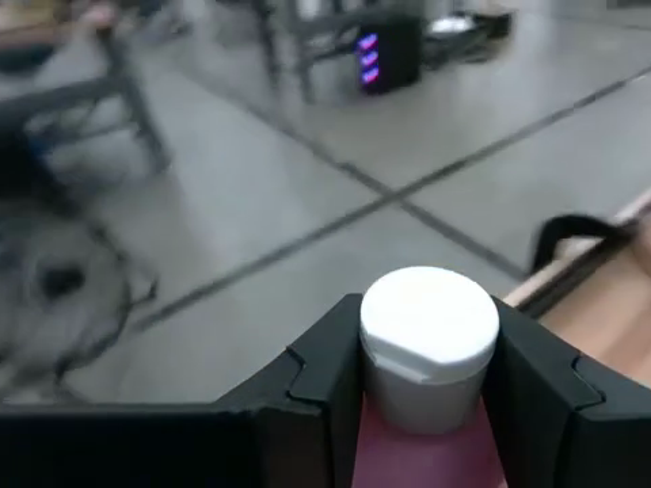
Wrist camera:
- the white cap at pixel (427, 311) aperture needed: 1.1 in.
